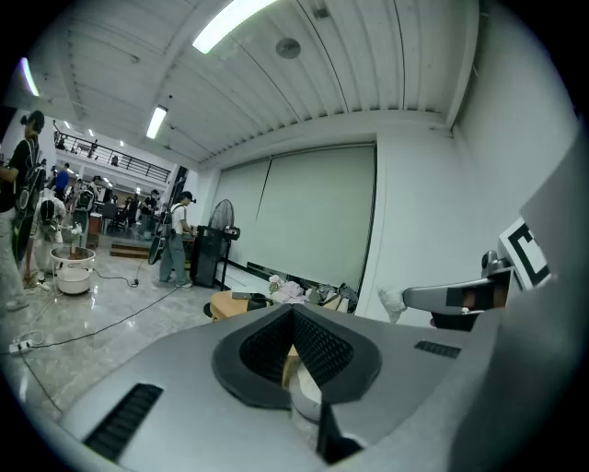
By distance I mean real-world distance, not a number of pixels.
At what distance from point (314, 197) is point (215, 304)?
5.545ft

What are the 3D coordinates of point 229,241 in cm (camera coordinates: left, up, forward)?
(78.5, -3.4, 161.4)

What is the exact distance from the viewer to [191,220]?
11.154ft

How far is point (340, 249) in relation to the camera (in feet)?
5.379

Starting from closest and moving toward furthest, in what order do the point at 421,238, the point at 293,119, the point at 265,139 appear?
1. the point at 421,238
2. the point at 293,119
3. the point at 265,139

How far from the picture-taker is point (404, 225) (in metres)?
1.129

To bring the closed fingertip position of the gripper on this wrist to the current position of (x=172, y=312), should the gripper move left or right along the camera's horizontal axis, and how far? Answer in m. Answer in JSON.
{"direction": "left", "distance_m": 1.425}

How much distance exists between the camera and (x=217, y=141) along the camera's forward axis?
2486 mm

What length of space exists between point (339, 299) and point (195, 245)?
8.359ft

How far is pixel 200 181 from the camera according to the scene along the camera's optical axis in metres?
3.505

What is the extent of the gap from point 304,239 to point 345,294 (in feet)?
2.865

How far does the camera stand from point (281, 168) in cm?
222.9

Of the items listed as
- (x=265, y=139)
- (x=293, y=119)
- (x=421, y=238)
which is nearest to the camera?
(x=421, y=238)

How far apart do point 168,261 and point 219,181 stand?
234.5cm

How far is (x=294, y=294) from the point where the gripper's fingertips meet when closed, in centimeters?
176.4

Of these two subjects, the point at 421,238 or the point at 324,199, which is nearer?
the point at 421,238

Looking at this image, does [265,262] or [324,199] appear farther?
[265,262]

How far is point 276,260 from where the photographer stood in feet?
6.723

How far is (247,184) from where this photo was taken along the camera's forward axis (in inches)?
102.59

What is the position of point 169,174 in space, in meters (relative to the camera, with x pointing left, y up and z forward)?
(6.237, 3.205, 5.264)

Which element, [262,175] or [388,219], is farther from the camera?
[262,175]

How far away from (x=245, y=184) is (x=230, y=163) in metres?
0.879

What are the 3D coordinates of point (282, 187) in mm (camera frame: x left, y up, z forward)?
(189, 818, 2162)

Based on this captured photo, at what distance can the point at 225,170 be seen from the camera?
10.275 feet

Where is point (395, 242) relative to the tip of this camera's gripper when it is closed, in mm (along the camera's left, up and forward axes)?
(-961, 9, 1049)

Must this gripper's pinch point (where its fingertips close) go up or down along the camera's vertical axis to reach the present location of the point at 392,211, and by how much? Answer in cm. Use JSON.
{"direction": "up", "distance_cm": 31.9}

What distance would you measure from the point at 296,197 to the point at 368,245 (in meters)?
1.185
